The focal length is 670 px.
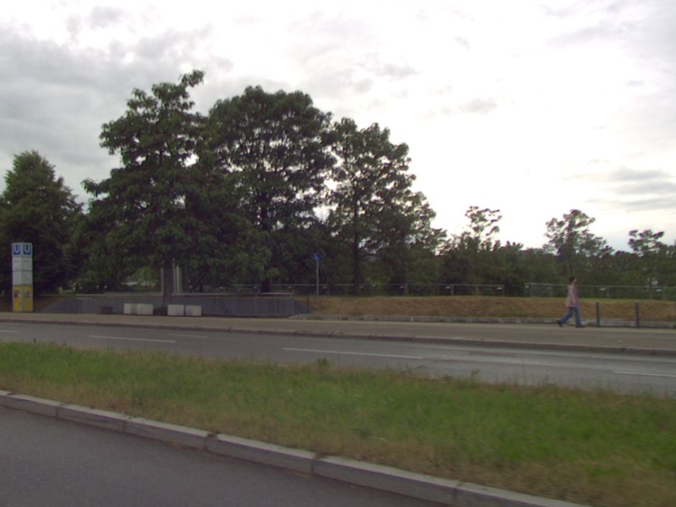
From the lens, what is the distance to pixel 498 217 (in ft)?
205

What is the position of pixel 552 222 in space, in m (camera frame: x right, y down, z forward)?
(17.32, -2.42, 59.27)

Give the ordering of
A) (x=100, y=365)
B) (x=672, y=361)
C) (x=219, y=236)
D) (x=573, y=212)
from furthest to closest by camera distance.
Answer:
(x=573, y=212), (x=219, y=236), (x=672, y=361), (x=100, y=365)

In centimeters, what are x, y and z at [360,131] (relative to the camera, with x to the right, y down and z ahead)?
(137, -796, 4608)

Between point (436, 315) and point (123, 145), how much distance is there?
52.9ft

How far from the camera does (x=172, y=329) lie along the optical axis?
19.6 metres

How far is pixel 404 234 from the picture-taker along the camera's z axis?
44707 millimetres

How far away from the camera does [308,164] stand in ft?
139

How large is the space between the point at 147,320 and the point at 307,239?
18.5 m

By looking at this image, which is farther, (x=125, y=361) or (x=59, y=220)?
(x=59, y=220)

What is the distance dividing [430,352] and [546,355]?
7.05 feet

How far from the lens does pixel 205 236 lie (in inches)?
1120

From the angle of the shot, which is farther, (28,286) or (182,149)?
(28,286)

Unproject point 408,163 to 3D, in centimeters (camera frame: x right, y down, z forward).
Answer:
(449, -582, 4601)

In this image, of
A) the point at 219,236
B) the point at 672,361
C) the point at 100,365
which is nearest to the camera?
the point at 100,365

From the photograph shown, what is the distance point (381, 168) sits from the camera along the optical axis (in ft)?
141

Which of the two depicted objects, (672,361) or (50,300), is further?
(50,300)

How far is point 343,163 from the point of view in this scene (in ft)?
148

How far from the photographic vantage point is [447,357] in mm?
12962

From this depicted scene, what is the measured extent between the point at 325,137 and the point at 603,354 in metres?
31.4

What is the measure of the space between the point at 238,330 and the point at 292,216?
945 inches

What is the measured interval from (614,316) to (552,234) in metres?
31.8

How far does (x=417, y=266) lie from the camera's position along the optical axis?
4552 cm
